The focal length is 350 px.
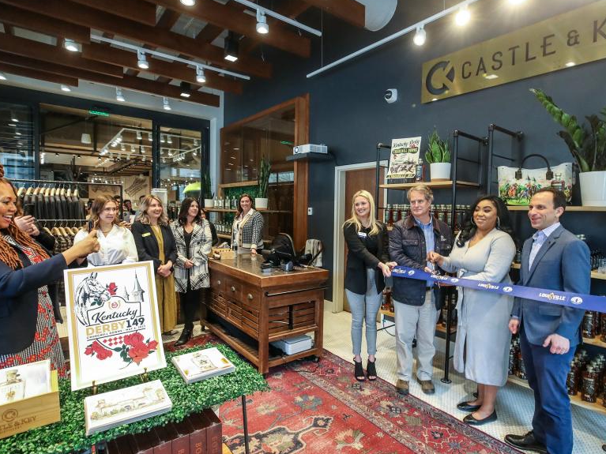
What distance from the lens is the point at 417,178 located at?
3.39 meters

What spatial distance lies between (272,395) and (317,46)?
187 inches

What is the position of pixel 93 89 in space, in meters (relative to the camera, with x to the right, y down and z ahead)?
(-3.81, -2.52, 6.87)

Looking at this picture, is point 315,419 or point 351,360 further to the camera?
point 351,360

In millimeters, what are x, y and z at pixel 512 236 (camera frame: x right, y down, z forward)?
(1442, 65, 2326)

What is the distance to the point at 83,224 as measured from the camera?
203 inches

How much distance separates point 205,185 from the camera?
7.56 metres

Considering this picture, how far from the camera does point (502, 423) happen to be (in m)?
2.37

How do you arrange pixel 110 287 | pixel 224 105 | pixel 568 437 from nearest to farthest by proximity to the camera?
pixel 110 287
pixel 568 437
pixel 224 105

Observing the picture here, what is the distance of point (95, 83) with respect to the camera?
6632mm

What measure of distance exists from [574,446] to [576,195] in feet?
5.78

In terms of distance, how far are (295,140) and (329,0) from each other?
2337 millimetres

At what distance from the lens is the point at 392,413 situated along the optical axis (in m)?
2.51

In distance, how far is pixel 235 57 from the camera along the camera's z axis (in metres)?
5.00

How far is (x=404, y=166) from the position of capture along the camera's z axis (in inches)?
137

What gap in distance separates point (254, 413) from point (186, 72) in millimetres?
5401

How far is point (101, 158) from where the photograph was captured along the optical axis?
8.76 m

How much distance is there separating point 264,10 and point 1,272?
3.39 meters

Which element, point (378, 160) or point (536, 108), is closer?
point (536, 108)

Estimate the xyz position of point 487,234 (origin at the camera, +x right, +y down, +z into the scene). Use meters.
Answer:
(1.28, 0.05, 2.36)

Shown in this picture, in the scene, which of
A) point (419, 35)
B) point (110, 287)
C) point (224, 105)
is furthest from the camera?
point (224, 105)

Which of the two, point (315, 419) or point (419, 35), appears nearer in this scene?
point (315, 419)

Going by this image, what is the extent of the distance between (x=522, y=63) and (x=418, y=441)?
10.2 feet
